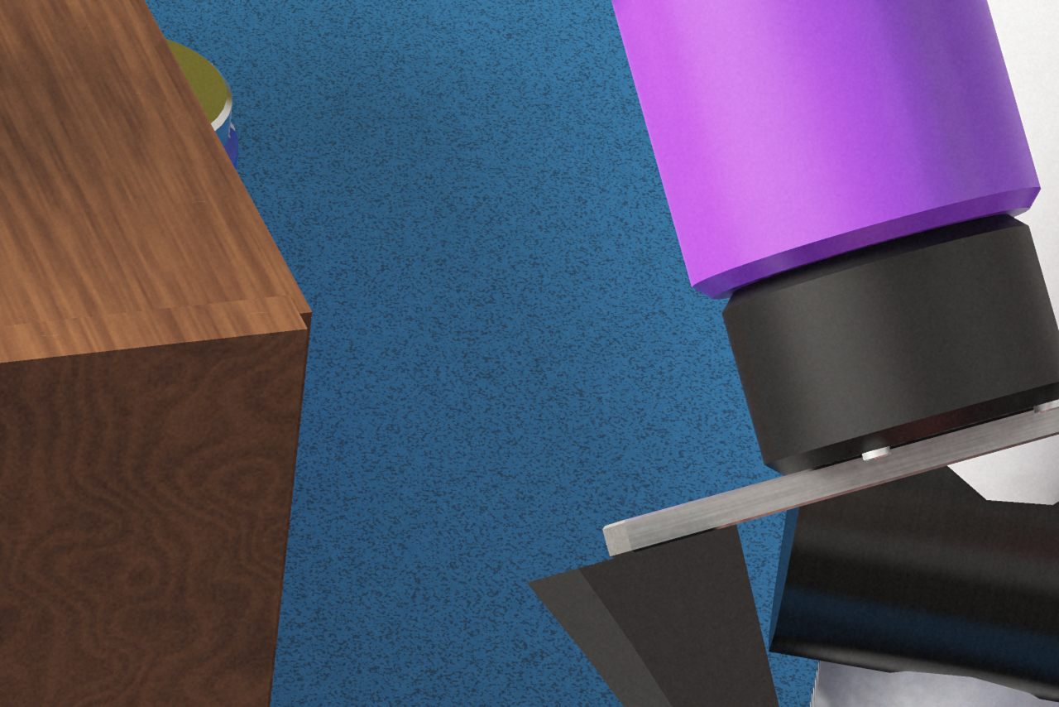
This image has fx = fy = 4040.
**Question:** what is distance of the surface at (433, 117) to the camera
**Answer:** 161 cm

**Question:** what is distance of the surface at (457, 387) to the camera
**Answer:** 146 cm

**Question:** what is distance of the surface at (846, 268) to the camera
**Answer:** 71 cm

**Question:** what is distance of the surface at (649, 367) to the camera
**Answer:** 148 cm

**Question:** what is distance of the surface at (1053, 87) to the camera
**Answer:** 102 cm

